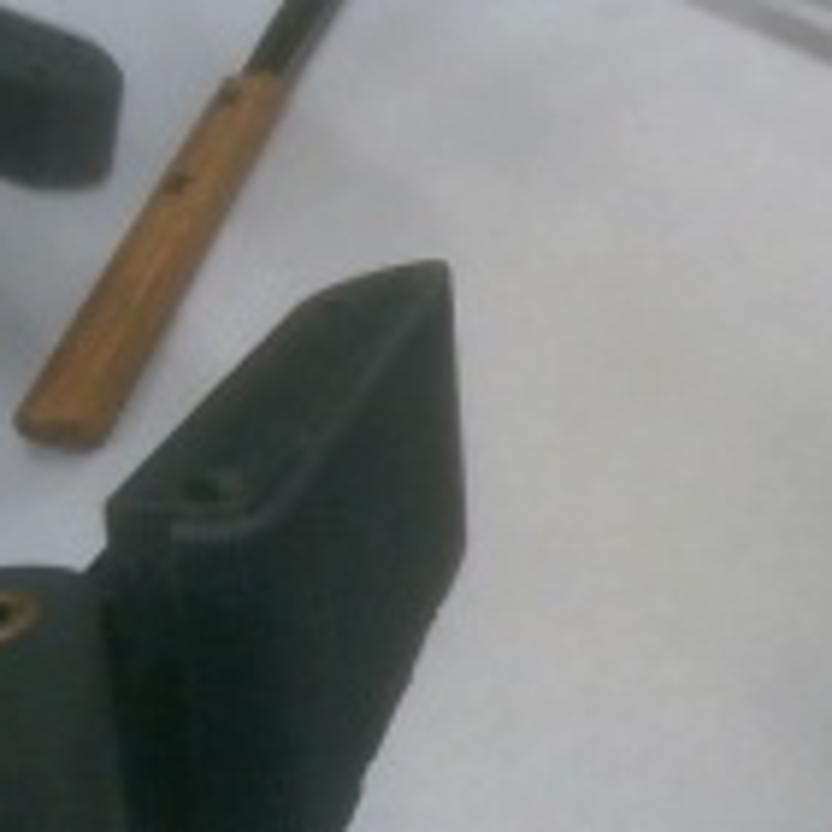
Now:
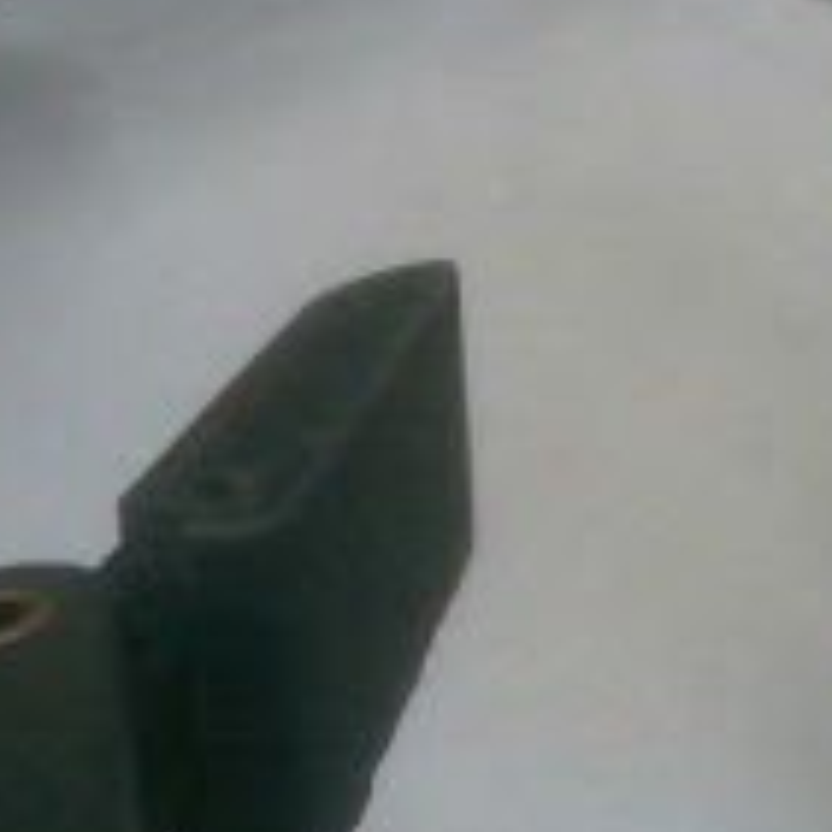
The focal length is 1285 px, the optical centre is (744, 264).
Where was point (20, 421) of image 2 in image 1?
out of view
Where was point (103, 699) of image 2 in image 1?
on the gripper
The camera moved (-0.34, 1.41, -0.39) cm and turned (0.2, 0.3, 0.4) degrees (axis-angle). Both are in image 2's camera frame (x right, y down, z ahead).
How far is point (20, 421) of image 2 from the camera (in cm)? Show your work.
Match in image 1: out of view, so can't triangulate
Estimated depth: about 24.2 cm
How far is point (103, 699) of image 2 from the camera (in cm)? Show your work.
Match in image 1: it moves with the camera, so can't triangulate
Estimated depth: about 5.8 cm
